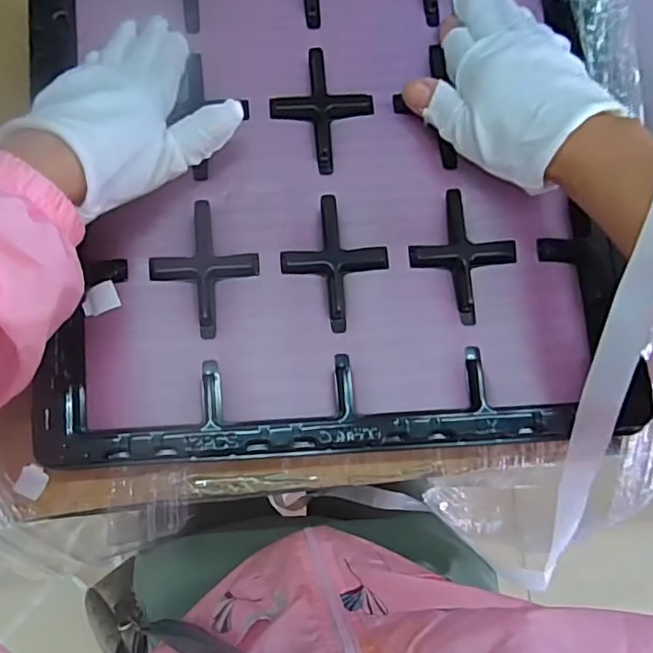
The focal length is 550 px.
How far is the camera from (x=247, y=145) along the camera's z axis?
1.214ft

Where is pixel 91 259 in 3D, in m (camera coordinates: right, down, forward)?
(-0.145, -0.040, 0.327)

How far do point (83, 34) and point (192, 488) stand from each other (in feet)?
1.019

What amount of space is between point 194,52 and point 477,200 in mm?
211

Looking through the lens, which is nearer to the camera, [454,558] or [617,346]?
[617,346]

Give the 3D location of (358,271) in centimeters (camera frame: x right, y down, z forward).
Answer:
(1.8, -3.2, 35.8)

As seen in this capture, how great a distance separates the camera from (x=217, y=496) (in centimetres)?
34.9

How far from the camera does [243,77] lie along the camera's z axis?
0.385 m

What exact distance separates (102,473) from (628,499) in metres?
0.373

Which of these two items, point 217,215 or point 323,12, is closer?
point 217,215

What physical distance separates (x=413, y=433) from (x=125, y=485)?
188 mm

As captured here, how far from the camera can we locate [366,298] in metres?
0.359

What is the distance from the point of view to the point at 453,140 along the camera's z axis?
1.205 feet

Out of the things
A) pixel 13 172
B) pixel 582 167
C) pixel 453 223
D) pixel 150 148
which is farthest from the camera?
pixel 453 223

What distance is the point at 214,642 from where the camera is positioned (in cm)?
37.6

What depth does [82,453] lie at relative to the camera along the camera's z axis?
0.295 meters

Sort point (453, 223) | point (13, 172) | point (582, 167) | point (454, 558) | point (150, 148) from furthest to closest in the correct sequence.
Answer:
point (454, 558) → point (453, 223) → point (582, 167) → point (150, 148) → point (13, 172)

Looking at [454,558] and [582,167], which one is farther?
[454,558]

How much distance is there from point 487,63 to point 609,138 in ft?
0.270

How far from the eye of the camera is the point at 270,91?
0.383 m

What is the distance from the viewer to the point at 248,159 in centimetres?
36.8

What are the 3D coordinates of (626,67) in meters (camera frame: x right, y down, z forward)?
(0.179, -0.154, 0.386)

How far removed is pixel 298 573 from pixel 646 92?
15.85 inches
